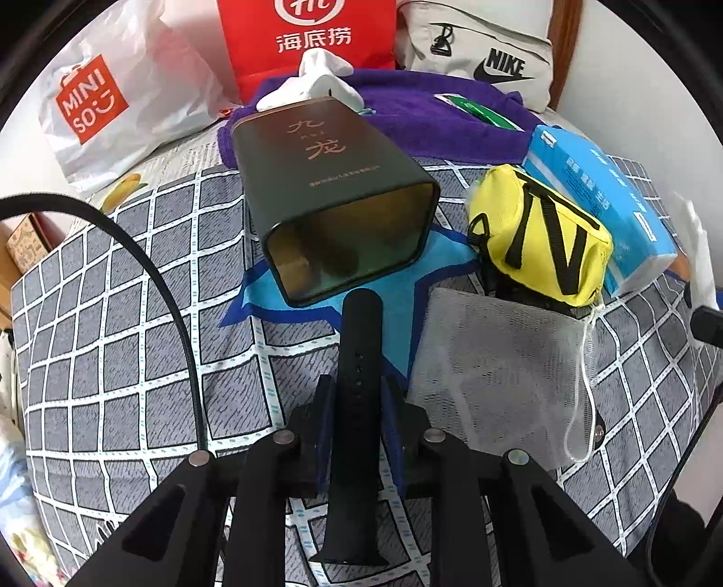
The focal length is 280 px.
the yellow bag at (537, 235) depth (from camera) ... 13.4 centimeters
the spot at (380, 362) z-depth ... 12.3 centimeters
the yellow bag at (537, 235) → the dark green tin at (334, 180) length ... 12.0 centimeters
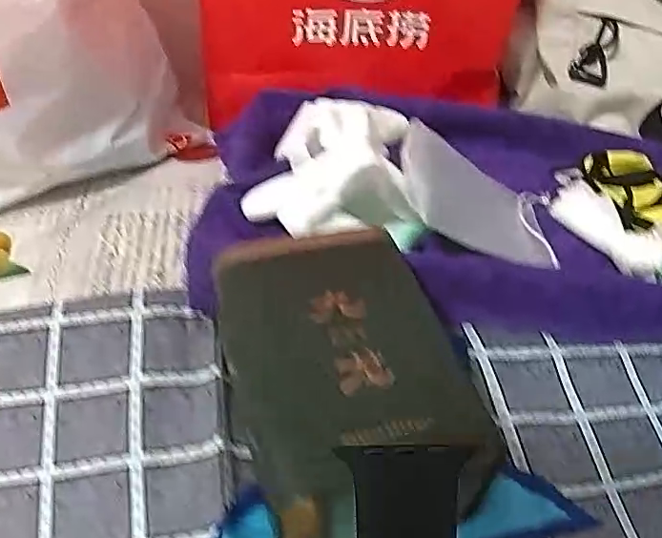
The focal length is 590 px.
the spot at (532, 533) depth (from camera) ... 21.1 centimeters
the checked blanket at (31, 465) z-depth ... 22.6 centimeters
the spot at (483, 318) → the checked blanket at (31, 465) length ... 22.9 centimeters
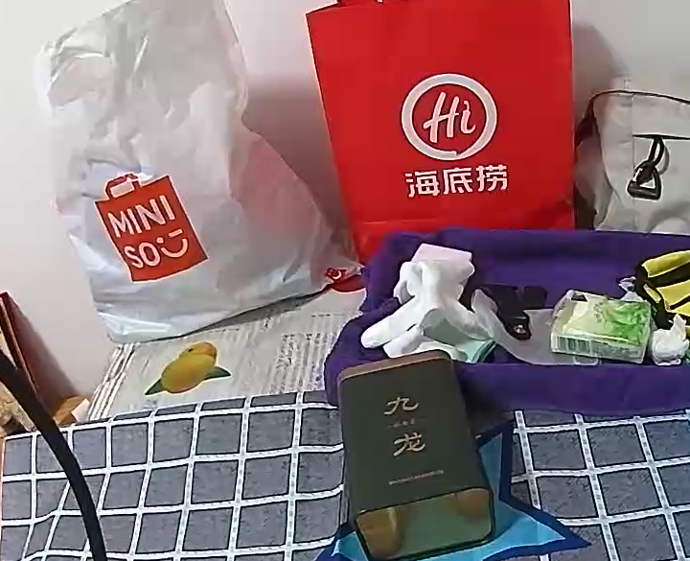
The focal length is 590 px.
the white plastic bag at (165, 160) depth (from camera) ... 47.7 centimeters
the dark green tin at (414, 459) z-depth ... 32.2 centimeters
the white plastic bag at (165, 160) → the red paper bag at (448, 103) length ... 24.9 centimeters
